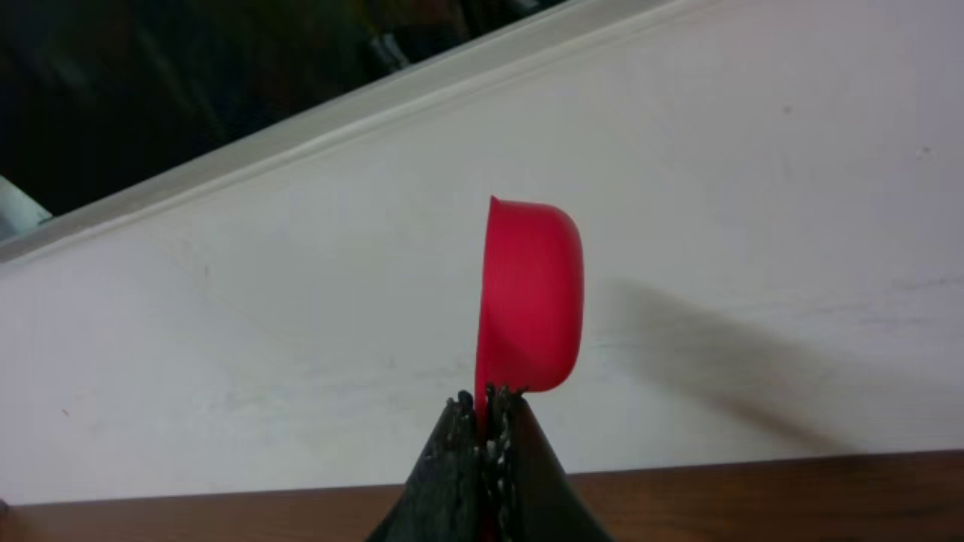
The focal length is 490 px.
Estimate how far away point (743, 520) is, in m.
0.369
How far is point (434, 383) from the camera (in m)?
0.444
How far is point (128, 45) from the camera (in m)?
1.321
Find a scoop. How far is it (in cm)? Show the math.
Pixel: (530, 315)
Endpoints: (481, 315), (580, 323)
Span in the image = √((580 − 481)² + (323 − 315)²) = 99 px
Actual span ≈ 2.2 cm
Distance from the camera = focal length × actual span ÷ span in the image = 490 × 2.2 ÷ 99 = 10.9 cm
